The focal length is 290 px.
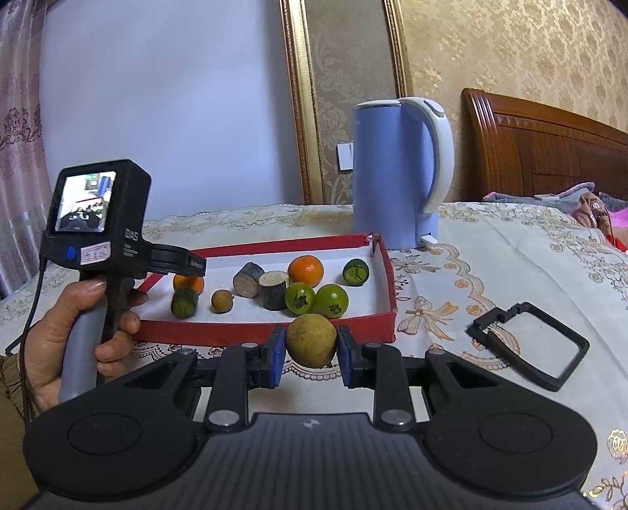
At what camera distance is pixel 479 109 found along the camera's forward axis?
0.841 meters

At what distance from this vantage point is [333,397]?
0.210 meters

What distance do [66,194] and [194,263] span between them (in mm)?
132

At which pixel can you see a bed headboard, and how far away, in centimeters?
(550, 141), 84.5 centimeters

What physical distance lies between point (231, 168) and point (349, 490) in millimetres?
1113

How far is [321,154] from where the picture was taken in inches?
36.96

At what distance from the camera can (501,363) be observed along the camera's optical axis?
0.206 metres

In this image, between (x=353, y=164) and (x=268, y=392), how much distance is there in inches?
14.71

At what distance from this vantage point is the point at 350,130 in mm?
908

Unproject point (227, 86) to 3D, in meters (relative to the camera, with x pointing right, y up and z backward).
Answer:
(-0.307, 0.645, -0.911)

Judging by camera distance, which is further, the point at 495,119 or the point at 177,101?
the point at 177,101

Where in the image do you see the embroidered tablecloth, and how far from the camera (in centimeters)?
[471, 275], 34.2 centimeters

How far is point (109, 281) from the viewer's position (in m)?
0.185

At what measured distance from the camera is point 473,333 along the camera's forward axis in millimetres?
247

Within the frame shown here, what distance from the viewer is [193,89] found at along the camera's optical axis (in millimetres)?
905

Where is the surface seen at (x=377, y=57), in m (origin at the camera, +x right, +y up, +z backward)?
(0.228, 0.695, -0.803)

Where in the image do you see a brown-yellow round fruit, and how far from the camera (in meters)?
(311, 339), 0.125 meters

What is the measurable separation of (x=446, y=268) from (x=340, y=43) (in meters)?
0.857

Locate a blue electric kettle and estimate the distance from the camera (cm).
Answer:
(396, 172), 40.5 cm

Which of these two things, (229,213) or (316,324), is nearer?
(316,324)

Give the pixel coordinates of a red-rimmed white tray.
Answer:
[387, 275]

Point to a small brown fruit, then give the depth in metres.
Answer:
[222, 301], 0.324 metres

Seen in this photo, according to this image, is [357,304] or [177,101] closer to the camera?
[357,304]
